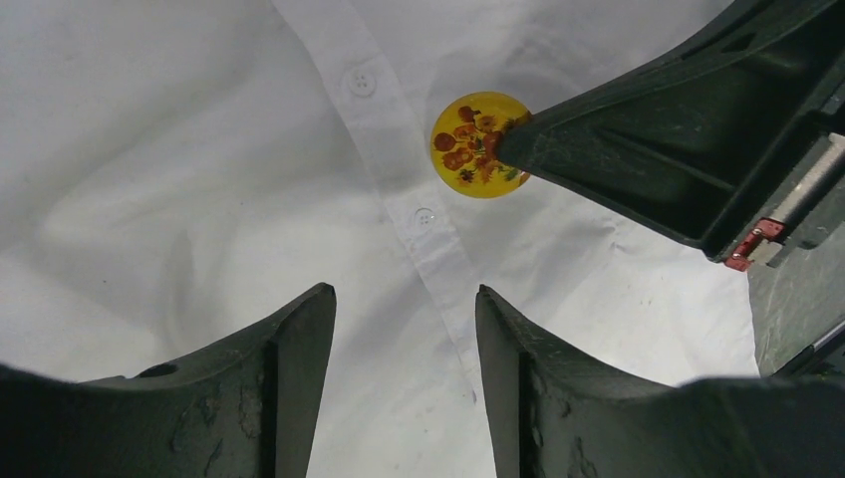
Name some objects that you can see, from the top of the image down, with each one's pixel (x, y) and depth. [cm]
yellow round lid: [464, 139]; 16.8 cm
white button-up shirt: [174, 173]; 17.0 cm

